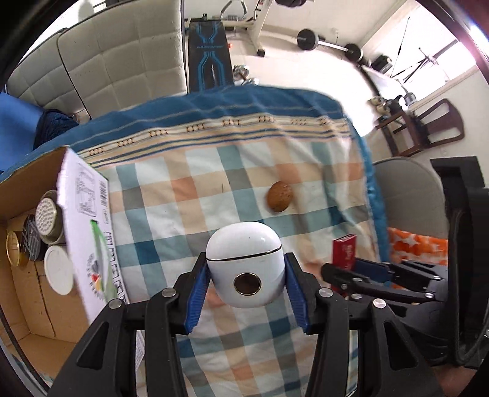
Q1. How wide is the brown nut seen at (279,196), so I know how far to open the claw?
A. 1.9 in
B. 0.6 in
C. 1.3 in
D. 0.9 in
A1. C. 1.3 in

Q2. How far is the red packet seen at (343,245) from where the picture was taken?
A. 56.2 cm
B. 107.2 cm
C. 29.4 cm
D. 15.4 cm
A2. D. 15.4 cm

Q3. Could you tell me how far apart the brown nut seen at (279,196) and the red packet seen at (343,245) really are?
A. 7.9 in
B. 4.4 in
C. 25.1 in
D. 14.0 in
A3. B. 4.4 in

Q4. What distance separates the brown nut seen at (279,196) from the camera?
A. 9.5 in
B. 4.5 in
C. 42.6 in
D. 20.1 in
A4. A. 9.5 in

